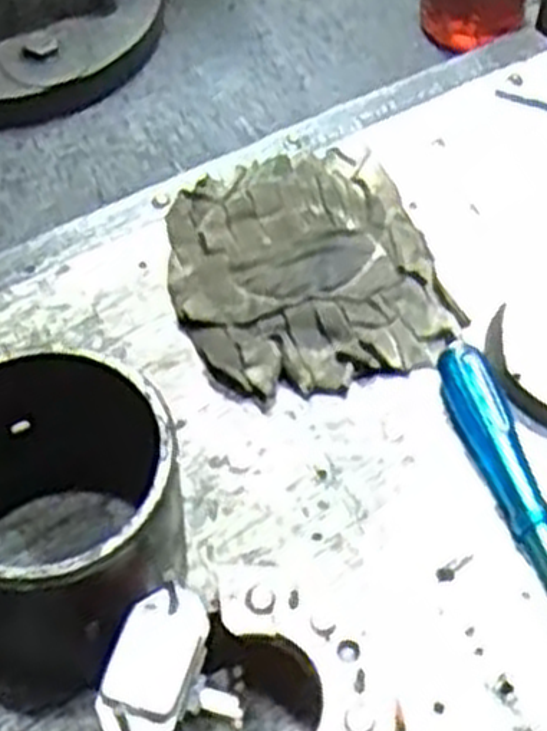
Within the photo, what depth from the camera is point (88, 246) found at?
664mm

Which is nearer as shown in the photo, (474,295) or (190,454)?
(190,454)

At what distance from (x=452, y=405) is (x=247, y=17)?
0.400 metres

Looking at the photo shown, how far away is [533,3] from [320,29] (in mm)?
162

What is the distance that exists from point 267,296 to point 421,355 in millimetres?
91

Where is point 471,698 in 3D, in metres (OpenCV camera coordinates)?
(0.088, 0.147, 0.511)

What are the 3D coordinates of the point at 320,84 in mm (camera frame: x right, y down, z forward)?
(36, -211, 812)

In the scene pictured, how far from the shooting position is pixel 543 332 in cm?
62.4

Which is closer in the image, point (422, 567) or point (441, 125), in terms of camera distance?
point (422, 567)

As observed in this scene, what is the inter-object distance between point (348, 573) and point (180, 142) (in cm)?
34.9

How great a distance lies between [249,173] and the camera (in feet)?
2.266

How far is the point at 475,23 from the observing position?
0.812 metres

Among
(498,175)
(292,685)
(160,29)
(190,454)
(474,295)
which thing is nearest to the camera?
(292,685)

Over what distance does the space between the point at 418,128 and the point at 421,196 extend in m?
0.069

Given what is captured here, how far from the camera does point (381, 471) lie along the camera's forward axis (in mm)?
578

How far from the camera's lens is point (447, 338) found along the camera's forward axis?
1.992 feet

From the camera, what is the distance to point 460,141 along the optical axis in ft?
2.387

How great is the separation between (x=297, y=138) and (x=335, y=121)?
0.103 ft

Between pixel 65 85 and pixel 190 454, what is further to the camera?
pixel 65 85

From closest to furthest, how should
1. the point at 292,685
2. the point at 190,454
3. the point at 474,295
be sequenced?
1. the point at 292,685
2. the point at 190,454
3. the point at 474,295

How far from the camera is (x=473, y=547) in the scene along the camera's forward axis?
21.68 inches

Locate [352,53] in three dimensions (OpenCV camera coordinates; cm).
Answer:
(6.1, -23.8, 82.8)

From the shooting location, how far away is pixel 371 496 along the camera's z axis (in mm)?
570
